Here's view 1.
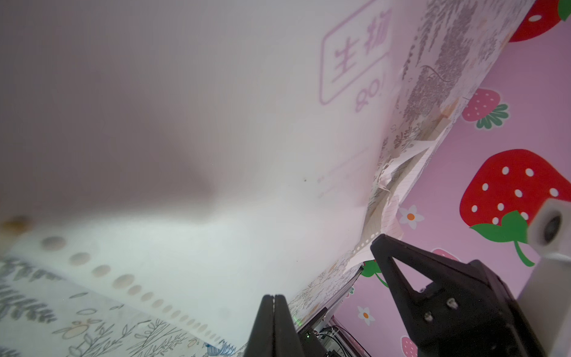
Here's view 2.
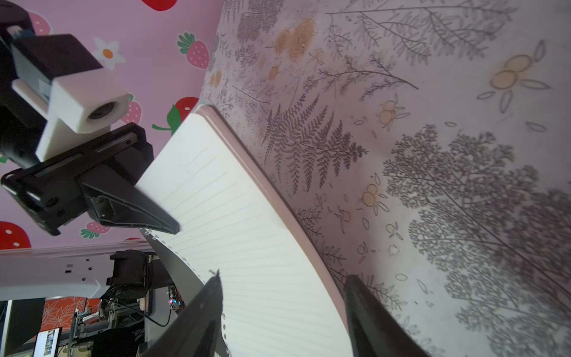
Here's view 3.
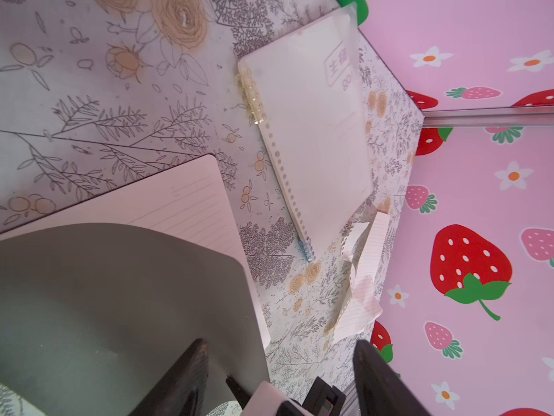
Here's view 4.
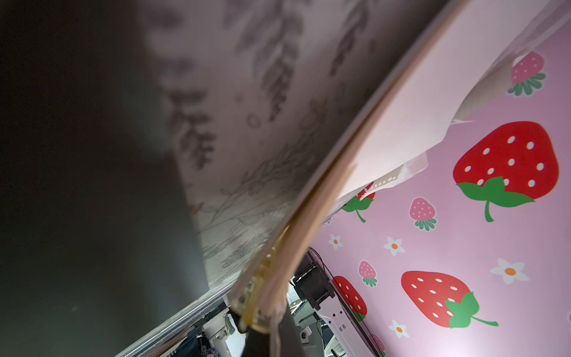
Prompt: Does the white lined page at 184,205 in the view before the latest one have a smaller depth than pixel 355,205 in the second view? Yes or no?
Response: No

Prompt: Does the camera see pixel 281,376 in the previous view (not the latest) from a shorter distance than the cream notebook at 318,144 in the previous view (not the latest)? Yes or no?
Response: No

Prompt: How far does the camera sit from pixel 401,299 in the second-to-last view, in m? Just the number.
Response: 0.660

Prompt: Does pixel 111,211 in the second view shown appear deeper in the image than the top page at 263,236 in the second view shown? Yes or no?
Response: Yes

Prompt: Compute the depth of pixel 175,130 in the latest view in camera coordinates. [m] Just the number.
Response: 0.034

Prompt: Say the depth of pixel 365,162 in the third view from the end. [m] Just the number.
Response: 0.162

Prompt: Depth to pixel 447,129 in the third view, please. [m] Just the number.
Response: 0.594

